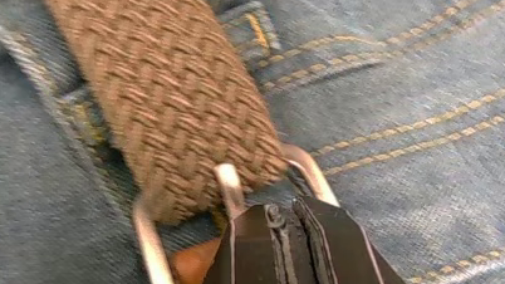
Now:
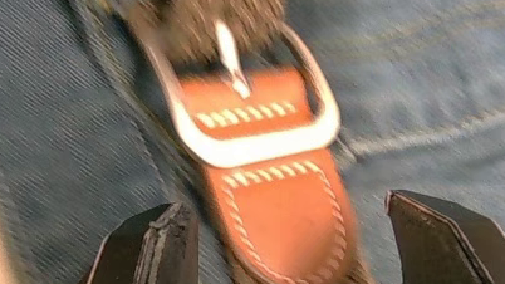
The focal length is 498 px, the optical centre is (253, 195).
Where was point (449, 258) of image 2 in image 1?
on the gripper
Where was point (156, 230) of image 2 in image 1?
on the gripper
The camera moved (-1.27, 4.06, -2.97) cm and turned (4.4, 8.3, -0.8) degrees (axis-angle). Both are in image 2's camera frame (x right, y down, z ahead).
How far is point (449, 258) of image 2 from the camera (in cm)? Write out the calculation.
In image 1: it moves with the camera, so can't triangulate
Depth by eye ≈ 7.4 cm
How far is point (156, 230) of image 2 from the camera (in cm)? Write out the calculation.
In image 1: it moves with the camera, so can't triangulate
Depth by eye ≈ 7.8 cm
